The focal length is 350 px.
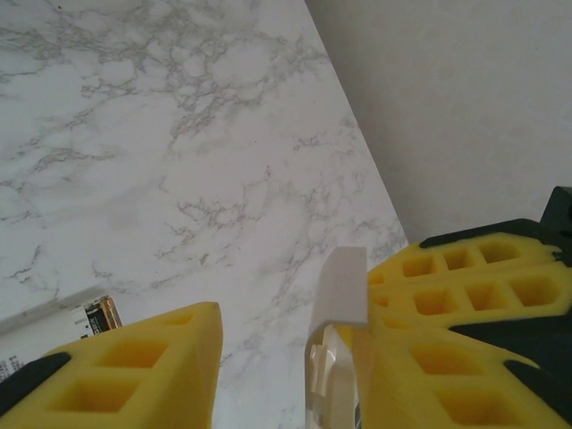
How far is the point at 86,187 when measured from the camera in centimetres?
30.2

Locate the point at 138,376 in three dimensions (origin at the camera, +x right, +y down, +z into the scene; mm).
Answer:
(-25, 28, 59)

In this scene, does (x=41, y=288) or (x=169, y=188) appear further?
(x=169, y=188)

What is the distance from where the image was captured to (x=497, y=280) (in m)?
0.095

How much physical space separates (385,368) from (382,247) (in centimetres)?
58.8

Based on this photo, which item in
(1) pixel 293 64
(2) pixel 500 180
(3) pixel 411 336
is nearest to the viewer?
(3) pixel 411 336

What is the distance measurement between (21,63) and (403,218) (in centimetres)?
67.5

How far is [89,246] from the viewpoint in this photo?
295mm

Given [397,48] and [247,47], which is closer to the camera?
[247,47]

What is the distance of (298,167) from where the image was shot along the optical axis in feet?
1.667

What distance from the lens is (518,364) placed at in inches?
2.48

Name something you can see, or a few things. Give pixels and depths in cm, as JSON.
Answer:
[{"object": "cover", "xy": [341, 290], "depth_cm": 8.3}]

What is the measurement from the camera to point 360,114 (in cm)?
70.6

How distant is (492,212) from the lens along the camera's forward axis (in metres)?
0.641

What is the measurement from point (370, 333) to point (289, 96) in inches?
19.34

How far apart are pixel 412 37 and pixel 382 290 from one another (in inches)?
24.17

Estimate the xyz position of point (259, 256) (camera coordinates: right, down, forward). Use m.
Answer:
(-0.031, 0.052, 0.425)

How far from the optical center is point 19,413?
0.050 m
